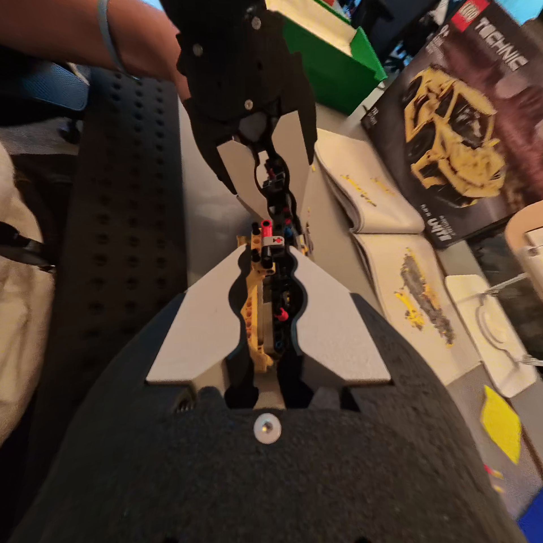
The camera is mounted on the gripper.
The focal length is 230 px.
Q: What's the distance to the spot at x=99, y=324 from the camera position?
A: about 7.1 in
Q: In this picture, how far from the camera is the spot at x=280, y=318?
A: about 6.1 in
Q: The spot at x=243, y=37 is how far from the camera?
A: about 5.8 in
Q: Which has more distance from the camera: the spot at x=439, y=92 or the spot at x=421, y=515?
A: the spot at x=439, y=92
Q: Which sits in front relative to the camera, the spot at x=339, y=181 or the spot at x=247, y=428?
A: the spot at x=247, y=428
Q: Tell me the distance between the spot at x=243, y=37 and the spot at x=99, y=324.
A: about 9.0 in
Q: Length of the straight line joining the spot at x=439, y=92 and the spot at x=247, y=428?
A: about 25.8 in
